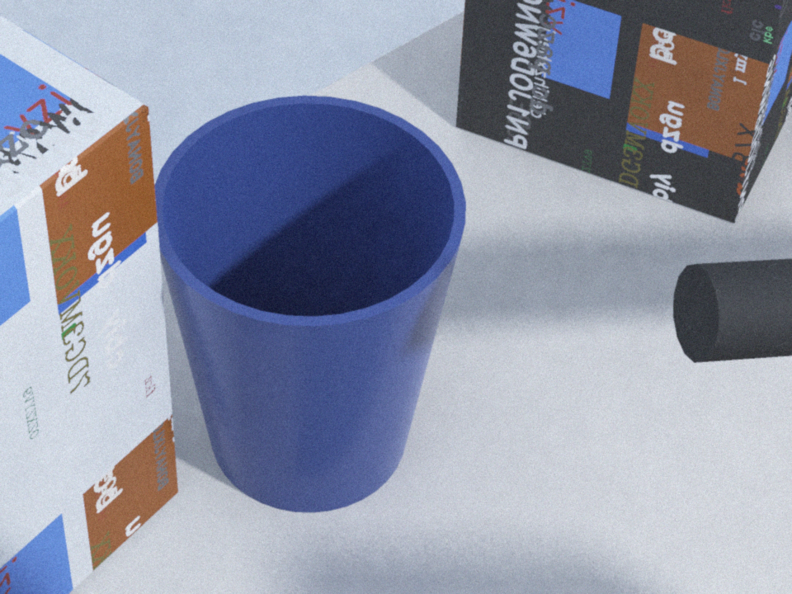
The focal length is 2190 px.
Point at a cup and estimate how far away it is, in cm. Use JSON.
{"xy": [310, 250], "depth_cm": 60.8}
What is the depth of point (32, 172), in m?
0.477
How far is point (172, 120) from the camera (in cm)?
183.6
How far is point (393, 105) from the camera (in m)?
0.709
